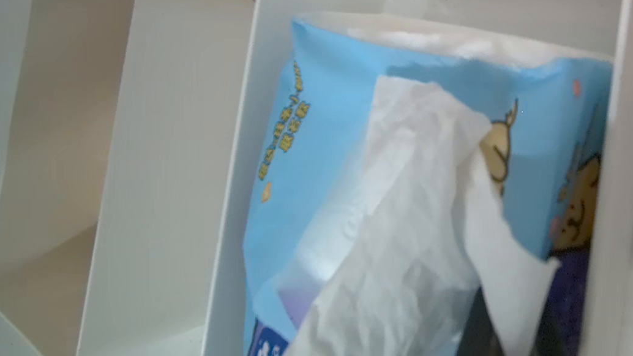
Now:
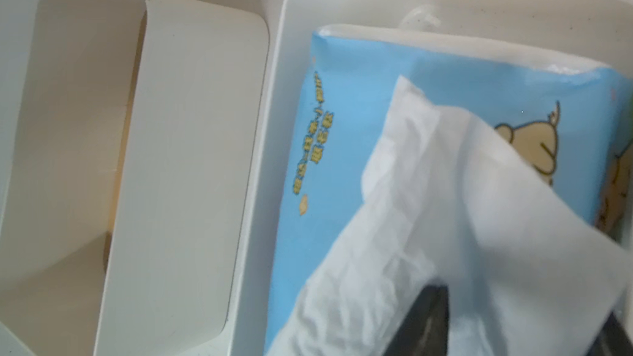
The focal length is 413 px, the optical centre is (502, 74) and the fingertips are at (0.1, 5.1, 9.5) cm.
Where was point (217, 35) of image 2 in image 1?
[205, 14]
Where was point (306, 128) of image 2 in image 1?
[279, 115]
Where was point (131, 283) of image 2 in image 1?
[115, 265]
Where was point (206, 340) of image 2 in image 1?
[193, 328]
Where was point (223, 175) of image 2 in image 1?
[208, 160]
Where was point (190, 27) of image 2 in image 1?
[177, 5]
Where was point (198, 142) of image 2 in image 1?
[183, 124]
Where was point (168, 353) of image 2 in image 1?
[154, 339]
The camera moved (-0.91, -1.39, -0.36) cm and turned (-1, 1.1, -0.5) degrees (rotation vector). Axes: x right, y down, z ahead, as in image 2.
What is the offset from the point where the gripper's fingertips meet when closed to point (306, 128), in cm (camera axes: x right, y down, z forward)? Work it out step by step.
Same point in image 1: (279, 115)
Lens distortion: small
Without the rotation = (279, 115) rotated by (1, -1.1, 0.5) degrees = (269, 106)
Shift in x = 269 - 306 = -37 px
Pixels from centre = 269 - 502 = -233 px
Depth = (focal length · move right - pixels from centre · move ahead) / shift = (413 · (-0.91) - (-233) · (-0.36)) / (-37) = (-375.83 - 83.88) / (-37) = -459.71 / (-37) = 12.4 cm
Right of the camera = (x - centre x) · depth / focal length = (306 - 502) · 12.4 / 413 = -5.9 cm
Down from the camera = (y - centre y) · depth / focal length = (128 - 74) · 12.4 / 413 = 1.6 cm
From the fingertips = (right, down, depth) - fingertips = (-5.9, 1.6, 12.4) - (0.1, 5.1, 9.5) = (-6.0, -3.5, 2.9) cm
Between the fingers? no
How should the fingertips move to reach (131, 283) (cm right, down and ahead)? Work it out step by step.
Same point in image 1: (115, 265)
Lens distortion: small, but non-square pixels can throw off triangulation
Estimated depth ≈ 18.6 cm
Right of the camera ≈ -16.8 cm
Down from the camera ≈ 8.8 cm
From the fingertips = (right, down, depth) - fingertips = (-16.8, 8.8, 18.6) - (0.1, 5.1, 9.5) = (-16.9, 3.7, 9.1) cm
Between the fingers? no
